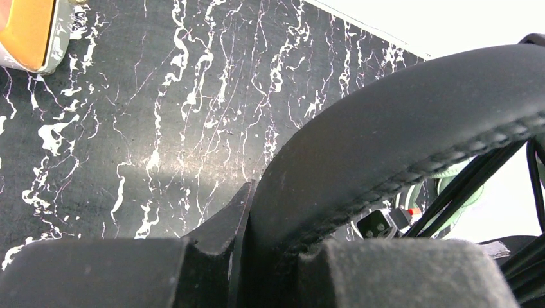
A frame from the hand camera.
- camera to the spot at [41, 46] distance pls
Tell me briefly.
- The camera sees the spot at [41, 46] at a depth of 26.5 cm.
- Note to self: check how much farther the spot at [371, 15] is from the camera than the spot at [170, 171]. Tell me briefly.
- The front-to-back separation from the spot at [170, 171] back to the spot at [371, 15] is 19.4 cm.
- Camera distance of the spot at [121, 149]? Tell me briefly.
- The spot at [121, 149] sits 38.3 cm from the camera.
